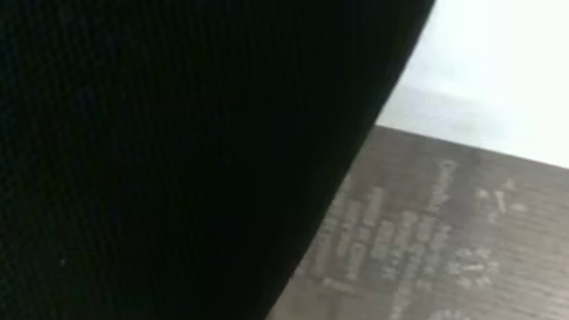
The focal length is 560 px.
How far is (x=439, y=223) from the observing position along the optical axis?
0.388ft

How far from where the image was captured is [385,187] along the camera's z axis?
4.62 inches

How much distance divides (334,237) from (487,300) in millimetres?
36

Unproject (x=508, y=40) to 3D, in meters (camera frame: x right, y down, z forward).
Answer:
(0.040, -0.021, 0.106)

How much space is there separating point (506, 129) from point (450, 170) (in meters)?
0.013

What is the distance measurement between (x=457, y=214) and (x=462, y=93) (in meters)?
0.025

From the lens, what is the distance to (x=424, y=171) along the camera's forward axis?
0.115m

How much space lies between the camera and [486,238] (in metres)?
0.118

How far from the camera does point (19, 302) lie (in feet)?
0.236

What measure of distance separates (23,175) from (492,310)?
0.330 ft

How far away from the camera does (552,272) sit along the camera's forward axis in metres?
0.118

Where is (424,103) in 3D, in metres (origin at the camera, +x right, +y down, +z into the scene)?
(0.027, -0.011, 0.111)

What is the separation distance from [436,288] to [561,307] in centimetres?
2.5

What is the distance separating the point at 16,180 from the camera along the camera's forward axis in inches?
2.64

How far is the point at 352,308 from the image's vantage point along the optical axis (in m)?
0.127

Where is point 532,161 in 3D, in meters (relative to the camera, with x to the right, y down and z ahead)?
(0.047, 0.001, 0.112)

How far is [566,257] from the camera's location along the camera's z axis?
0.383 ft

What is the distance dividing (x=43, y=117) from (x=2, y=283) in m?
0.024
